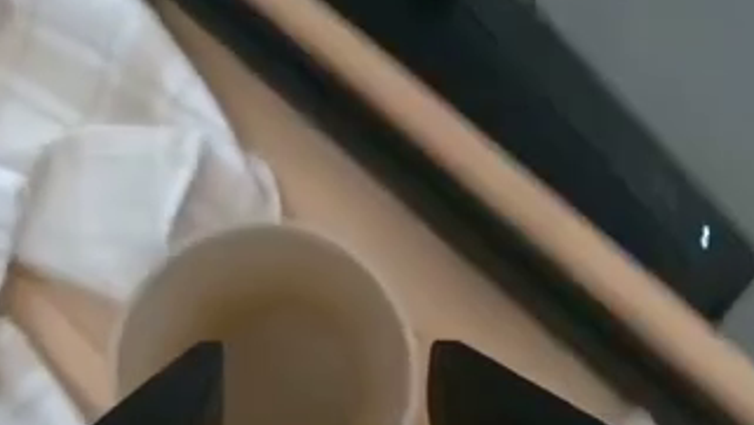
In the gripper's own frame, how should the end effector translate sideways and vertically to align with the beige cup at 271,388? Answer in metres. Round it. Shift 0.01 m left and 0.06 m down.
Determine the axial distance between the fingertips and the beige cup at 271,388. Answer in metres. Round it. 0.10 m or so.
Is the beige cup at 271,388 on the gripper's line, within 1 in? nope
